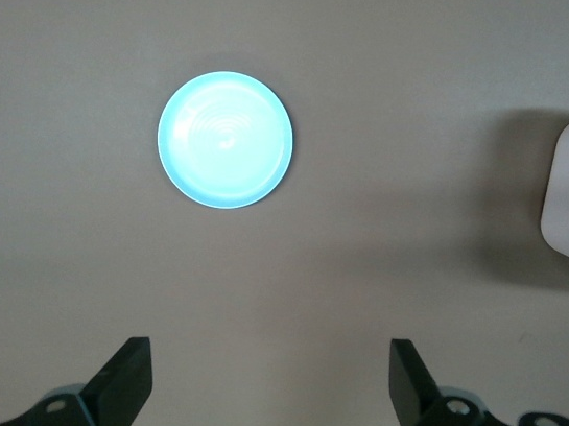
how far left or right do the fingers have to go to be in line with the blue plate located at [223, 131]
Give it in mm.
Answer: Left: 91 millimeters
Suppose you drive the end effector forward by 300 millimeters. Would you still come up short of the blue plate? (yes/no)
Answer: Yes
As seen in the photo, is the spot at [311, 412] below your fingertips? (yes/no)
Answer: Yes
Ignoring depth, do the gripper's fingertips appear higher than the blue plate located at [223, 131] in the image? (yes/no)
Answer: No
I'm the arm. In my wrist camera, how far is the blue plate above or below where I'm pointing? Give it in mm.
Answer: Up: 136 millimeters
